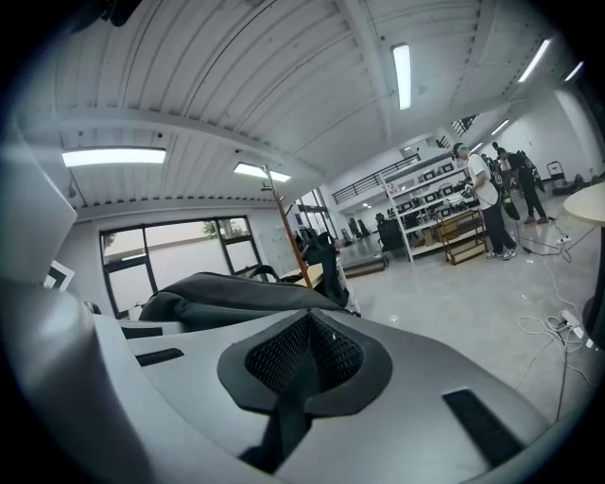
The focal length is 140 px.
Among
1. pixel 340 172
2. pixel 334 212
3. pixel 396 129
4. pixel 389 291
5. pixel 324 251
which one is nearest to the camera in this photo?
pixel 324 251

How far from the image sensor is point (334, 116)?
5.801ft

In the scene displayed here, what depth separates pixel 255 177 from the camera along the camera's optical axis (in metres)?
2.756

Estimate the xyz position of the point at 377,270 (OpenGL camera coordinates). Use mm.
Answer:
(1446, -616, -2802)

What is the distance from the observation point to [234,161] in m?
2.030

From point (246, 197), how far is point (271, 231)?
1112mm

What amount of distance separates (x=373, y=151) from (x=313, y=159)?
4.999ft

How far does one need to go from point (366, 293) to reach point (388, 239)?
1427 millimetres

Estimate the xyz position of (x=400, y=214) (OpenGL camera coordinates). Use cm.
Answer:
(174.2, 52.5, -242.6)

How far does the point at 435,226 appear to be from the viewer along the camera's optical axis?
2158 millimetres

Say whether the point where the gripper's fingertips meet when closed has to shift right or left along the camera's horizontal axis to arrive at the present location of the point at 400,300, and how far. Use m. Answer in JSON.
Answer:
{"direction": "right", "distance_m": 1.129}

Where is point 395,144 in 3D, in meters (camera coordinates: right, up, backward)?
(2.015, 2.269, -2.634)

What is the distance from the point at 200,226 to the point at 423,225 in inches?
181.47

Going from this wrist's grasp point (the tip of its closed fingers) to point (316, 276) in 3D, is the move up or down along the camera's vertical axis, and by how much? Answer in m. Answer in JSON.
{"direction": "down", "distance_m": 0.283}

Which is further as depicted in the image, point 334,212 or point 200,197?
point 334,212

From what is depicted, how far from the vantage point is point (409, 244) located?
9.198ft

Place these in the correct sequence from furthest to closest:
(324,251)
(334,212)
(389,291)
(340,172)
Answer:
(334,212)
(340,172)
(389,291)
(324,251)

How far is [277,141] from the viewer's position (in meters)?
1.968

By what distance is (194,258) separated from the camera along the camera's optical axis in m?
2.515

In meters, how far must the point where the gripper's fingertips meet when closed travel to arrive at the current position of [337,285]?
1.365

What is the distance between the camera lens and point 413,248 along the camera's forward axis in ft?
8.628

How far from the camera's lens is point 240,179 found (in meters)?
2.590

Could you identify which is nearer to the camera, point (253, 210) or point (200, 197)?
point (200, 197)

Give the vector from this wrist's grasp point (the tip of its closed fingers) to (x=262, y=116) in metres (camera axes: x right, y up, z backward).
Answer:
(-0.580, 1.629, -1.305)

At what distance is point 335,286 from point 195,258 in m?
2.894

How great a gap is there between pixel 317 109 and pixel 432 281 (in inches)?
110.46

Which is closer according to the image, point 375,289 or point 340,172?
point 375,289
